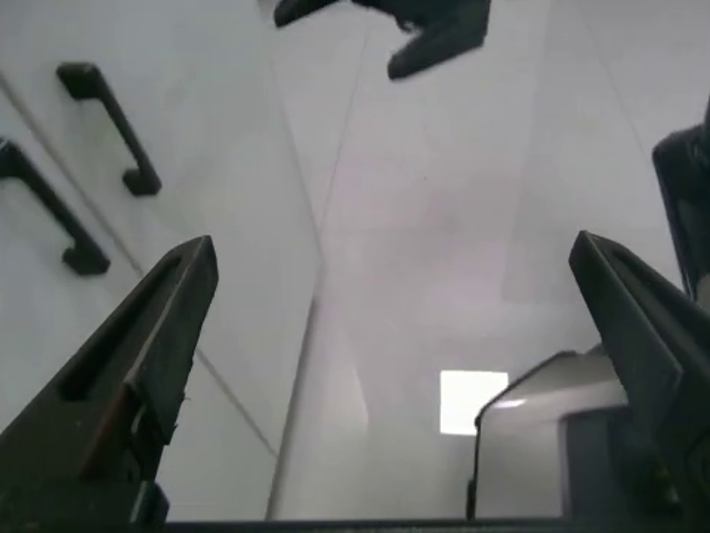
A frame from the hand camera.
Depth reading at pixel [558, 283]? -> Approximately 36.1 in.
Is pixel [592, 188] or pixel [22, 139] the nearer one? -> Pixel [22, 139].
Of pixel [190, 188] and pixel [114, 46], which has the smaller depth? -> Pixel [114, 46].
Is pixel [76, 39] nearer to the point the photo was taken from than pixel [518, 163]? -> Yes.
